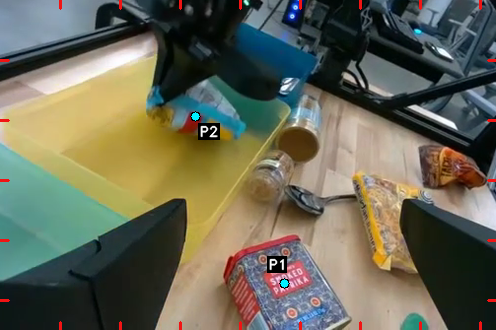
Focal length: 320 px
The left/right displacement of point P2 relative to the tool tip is 8.9 centimetres left.
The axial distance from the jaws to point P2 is 24.4 centimetres.
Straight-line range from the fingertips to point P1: 15.4 centimetres.
